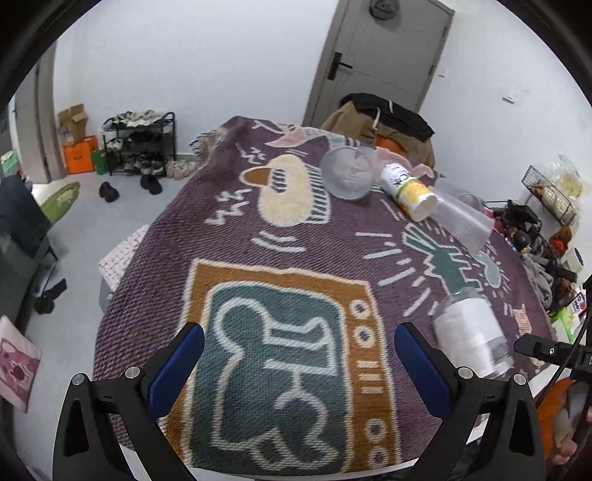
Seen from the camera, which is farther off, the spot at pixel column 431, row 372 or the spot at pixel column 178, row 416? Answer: The spot at pixel column 178, row 416
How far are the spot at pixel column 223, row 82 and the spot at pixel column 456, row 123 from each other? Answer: 1669 mm
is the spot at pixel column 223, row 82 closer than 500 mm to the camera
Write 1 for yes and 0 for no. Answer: 0
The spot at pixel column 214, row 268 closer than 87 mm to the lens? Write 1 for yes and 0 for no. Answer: 0
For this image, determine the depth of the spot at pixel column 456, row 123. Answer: 1044 mm
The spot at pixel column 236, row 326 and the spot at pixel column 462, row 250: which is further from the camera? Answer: The spot at pixel column 462, row 250
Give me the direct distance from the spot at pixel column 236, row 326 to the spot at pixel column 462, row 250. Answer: 424 mm
